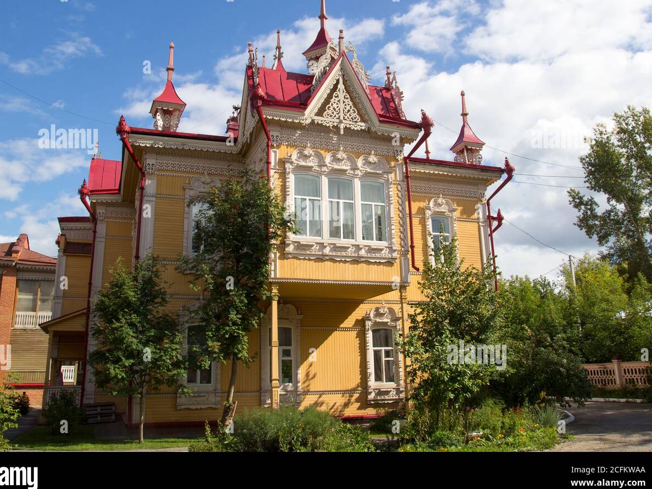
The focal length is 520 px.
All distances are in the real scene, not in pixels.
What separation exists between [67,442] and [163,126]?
10768 mm

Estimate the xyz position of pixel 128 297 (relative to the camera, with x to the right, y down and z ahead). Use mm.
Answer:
(-5526, 1472, 14362)

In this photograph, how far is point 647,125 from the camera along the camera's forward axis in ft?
103

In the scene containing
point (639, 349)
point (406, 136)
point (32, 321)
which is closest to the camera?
point (406, 136)

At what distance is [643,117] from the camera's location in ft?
104

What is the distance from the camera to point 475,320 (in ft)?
41.1

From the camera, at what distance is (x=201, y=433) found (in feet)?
51.4

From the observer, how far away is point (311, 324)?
1771 cm

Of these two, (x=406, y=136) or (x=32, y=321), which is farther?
(x=32, y=321)

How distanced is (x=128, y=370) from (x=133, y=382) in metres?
1.39

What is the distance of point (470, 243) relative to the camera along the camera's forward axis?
21.1 m

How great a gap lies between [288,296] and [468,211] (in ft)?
28.4

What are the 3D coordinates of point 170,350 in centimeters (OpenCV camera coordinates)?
(-433, 295, 1433)

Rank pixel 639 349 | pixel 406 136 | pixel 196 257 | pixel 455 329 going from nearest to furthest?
pixel 455 329 → pixel 196 257 → pixel 406 136 → pixel 639 349

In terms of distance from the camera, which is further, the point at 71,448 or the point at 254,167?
the point at 254,167

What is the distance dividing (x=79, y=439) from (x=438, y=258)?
11558 mm

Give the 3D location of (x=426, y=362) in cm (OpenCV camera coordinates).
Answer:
(229, 269, 1196)

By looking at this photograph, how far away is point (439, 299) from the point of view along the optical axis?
43.1ft

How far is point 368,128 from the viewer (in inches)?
676

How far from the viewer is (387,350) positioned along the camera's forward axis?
18.6 metres

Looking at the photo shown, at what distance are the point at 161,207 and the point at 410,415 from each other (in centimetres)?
1035

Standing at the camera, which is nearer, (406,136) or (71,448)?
(71,448)

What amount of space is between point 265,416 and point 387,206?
351 inches
